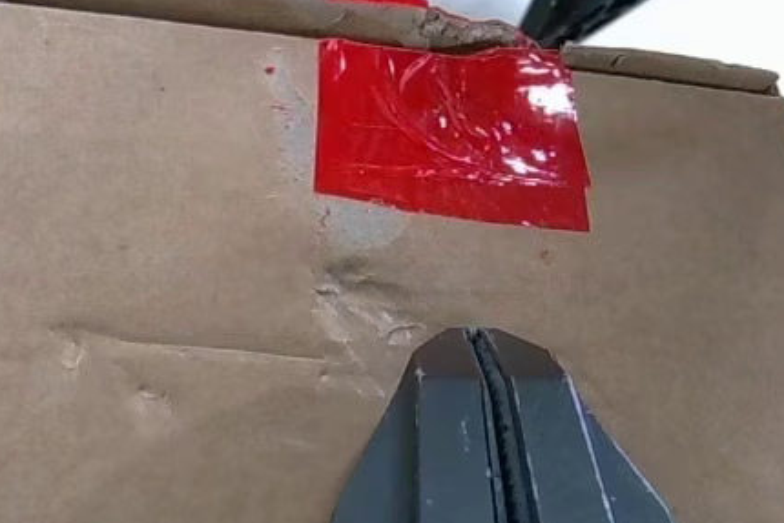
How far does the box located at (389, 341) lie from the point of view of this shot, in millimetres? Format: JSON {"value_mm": 105}
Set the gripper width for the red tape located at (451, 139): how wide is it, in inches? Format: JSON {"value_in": 1.8}
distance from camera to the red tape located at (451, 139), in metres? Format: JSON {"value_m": 0.123}
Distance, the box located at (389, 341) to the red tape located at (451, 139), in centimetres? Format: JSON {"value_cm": 3.9}
